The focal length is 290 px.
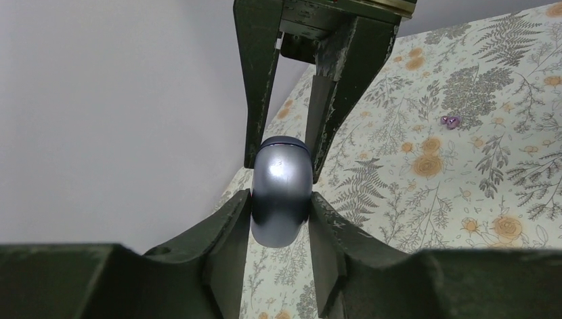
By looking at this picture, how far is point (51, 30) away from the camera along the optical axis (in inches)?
19.58

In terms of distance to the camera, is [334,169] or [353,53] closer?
[353,53]

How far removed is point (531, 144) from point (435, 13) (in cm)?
41.1

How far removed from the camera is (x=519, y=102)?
43.4 centimetres

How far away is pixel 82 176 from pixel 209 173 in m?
0.269

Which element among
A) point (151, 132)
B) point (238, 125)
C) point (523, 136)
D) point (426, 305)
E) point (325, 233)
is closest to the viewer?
point (426, 305)

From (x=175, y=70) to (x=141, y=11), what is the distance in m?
0.129

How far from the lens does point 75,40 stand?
0.523 metres

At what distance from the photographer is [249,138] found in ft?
0.471

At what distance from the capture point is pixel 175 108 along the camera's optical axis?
659mm

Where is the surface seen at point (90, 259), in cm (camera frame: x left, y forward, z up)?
(2.2, 3.3, -1.2)

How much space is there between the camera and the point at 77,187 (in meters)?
0.551

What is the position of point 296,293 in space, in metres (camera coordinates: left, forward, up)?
(-0.024, 0.458, -0.212)

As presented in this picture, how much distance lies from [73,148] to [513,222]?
2.305 ft

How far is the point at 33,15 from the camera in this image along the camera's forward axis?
0.480 metres

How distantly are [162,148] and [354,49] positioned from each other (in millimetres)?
600

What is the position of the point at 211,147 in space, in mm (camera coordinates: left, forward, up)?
(173, 730, 29)

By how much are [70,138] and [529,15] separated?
0.874 metres

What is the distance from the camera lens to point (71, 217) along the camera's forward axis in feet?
1.804

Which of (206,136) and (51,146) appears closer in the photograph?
(51,146)

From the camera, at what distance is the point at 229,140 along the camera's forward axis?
762 millimetres

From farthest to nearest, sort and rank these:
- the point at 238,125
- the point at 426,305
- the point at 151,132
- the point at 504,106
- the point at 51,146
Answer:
the point at 238,125
the point at 151,132
the point at 51,146
the point at 504,106
the point at 426,305

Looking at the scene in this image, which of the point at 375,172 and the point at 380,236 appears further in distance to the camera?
the point at 375,172
